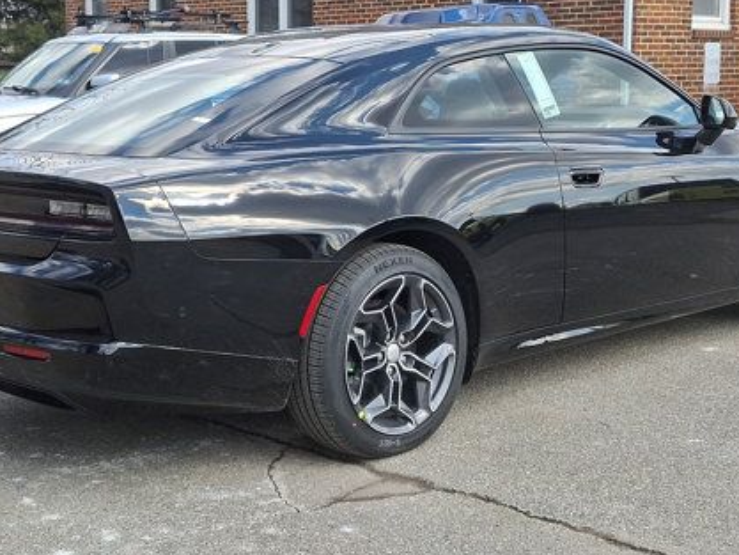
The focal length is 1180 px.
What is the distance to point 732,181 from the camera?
17.8 feet

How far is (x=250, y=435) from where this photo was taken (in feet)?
14.8

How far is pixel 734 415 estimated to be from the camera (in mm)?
4663

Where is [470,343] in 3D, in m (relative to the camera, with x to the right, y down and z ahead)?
(0.39, 0.25, 4.55)

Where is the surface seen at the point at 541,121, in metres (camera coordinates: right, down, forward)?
(0.70, -0.63, 4.79)

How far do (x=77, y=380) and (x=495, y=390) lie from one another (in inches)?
78.2

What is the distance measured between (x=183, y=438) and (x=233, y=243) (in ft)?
3.34

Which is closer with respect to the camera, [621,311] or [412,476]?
[412,476]

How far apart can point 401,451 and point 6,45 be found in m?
31.7

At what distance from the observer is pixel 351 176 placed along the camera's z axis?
4082 millimetres

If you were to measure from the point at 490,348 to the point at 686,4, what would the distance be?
9.82m

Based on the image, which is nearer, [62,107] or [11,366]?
[11,366]

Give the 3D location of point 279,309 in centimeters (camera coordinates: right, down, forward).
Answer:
(-29, 10, 387)

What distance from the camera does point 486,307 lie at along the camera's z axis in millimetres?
4488

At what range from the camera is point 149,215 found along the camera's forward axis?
3648 millimetres

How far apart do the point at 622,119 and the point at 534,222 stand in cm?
86

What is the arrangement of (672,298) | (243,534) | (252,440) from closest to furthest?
1. (243,534)
2. (252,440)
3. (672,298)

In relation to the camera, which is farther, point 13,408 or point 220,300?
point 13,408

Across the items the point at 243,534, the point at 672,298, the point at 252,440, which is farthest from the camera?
the point at 672,298

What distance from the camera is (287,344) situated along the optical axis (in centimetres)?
391

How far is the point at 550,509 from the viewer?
12.2 ft

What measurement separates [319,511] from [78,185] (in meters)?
1.27

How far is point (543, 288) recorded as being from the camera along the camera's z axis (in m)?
4.66
